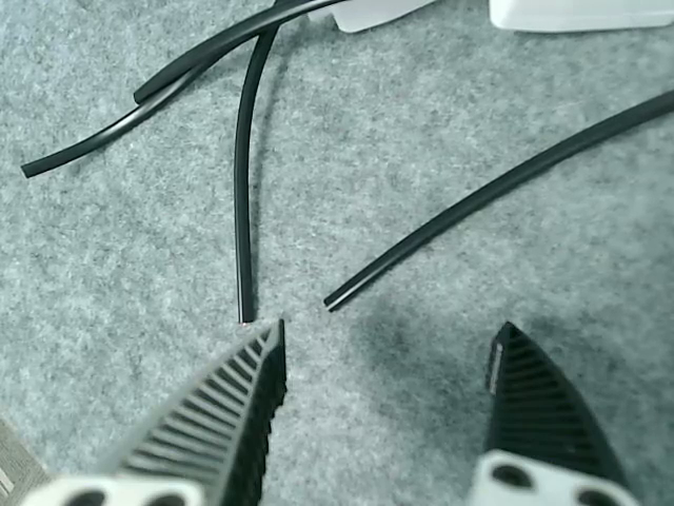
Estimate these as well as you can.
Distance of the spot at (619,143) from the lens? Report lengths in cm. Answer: 12.8 cm.
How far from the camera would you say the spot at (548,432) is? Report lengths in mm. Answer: 86 mm.
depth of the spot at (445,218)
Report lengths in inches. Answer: 5.4 in.
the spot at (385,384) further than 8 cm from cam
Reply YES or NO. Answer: YES.
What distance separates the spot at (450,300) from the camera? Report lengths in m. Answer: 0.138 m.
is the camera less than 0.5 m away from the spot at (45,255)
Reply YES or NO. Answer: YES.
